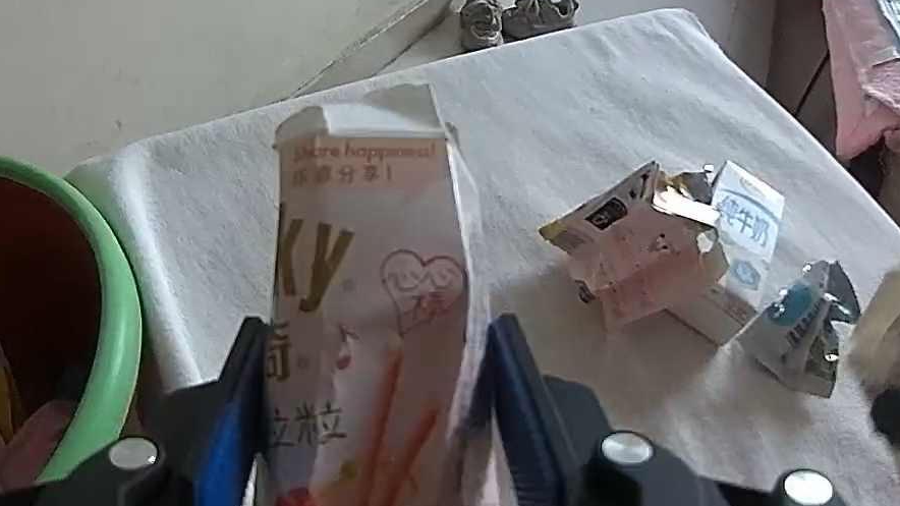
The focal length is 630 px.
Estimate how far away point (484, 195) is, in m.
0.368
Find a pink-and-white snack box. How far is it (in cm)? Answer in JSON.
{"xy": [374, 361], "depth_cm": 9.6}
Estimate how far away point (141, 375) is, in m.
0.249
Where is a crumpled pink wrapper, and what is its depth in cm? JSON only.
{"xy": [628, 249], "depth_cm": 29.5}
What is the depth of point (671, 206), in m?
0.283
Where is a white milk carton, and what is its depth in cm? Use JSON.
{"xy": [745, 249], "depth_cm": 31.4}
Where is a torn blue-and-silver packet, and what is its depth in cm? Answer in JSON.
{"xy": [801, 326], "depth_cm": 29.7}
